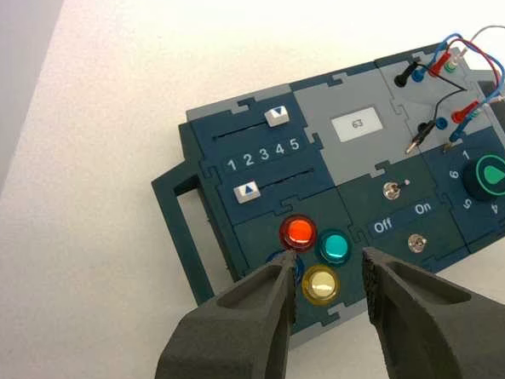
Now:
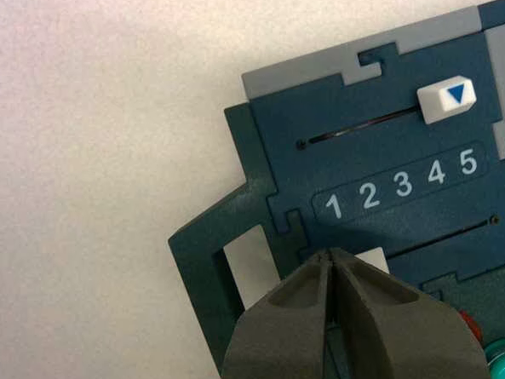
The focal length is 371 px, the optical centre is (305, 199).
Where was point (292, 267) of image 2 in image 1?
[213, 193]
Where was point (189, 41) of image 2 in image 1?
[157, 118]
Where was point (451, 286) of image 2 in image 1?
[296, 202]
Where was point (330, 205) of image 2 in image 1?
[230, 164]
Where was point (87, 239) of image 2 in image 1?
[90, 229]
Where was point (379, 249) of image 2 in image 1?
[255, 181]
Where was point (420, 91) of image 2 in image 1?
[265, 113]
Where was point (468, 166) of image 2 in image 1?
[295, 146]
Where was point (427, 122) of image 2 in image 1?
[270, 126]
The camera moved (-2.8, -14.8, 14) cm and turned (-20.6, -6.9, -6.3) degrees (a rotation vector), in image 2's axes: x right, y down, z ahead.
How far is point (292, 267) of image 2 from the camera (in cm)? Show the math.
In image 1: (213, 193)
Lens distortion: small
Without the rotation = (213, 193) rotated by (20.6, 6.9, 6.3) degrees = (263, 46)
Shift in y = 46 - 267 = -221 px
Pixels from centre = 46 - 199 = -153 px
Depth = (focal length * move down - pixels from centre * move ahead) / shift = (371 * (-14.8) - (-153) * 14) / (-221) = (-5490.8 - (-2142)) / (-221) = -3348.8 / (-221) = 15.2 cm
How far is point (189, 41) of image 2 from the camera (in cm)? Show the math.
In image 1: (157, 118)
Lens distortion: small
Without the rotation = (157, 118) rotated by (20.6, 6.9, 6.3) degrees = (206, -50)
Shift in y = -50 - 41 = -91 px
Pixels from centre = -50 - 199 = -249 px
Depth = (focal length * move down - pixels from centre * move ahead) / shift = (371 * (-14.8) - (-249) * 14) / (-91) = (-5490.8 - (-3486)) / (-91) = -2004.8 / (-91) = 22.0 cm
